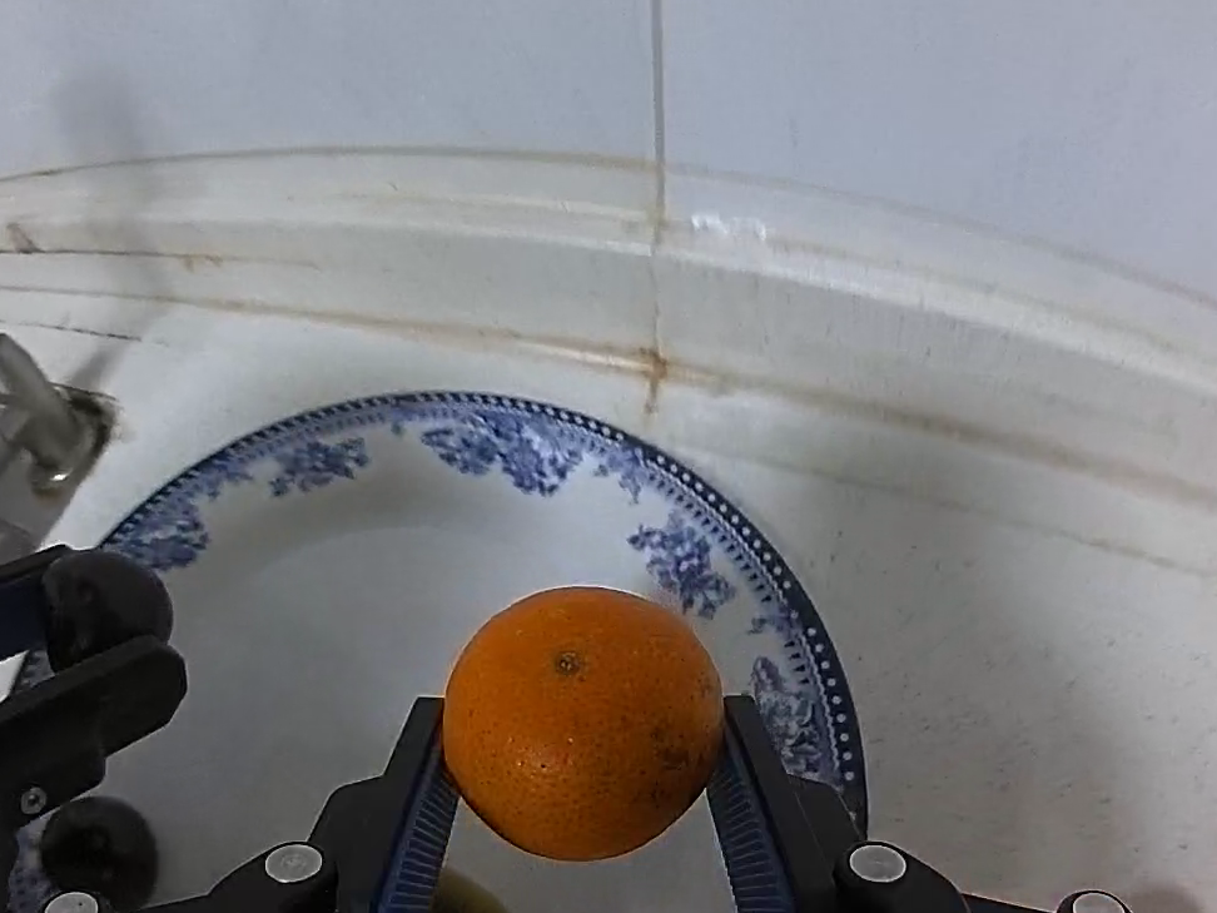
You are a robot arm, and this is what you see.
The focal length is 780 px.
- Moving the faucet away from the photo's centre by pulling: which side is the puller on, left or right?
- Left
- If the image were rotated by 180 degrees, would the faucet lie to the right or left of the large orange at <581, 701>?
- Right
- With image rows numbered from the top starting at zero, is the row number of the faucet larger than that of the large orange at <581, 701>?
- No
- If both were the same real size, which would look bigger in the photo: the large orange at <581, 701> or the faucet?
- The large orange
